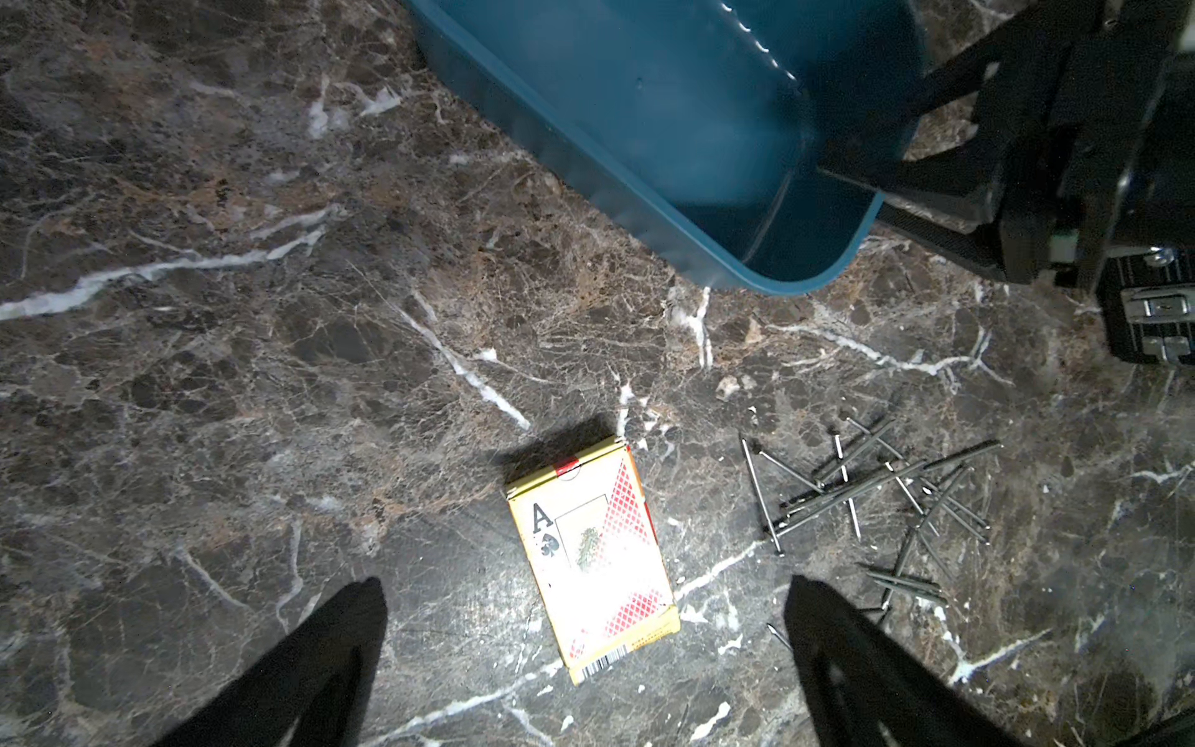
Q: open gripper how much for the box in cm?
A: Best guess: 7 cm.
Q: what is distance of the box to the camera
Report lengths in cm.
A: Roughly 21 cm.
Q: I'm curious how long the box is. Report lengths in cm.
A: It's about 10 cm long.
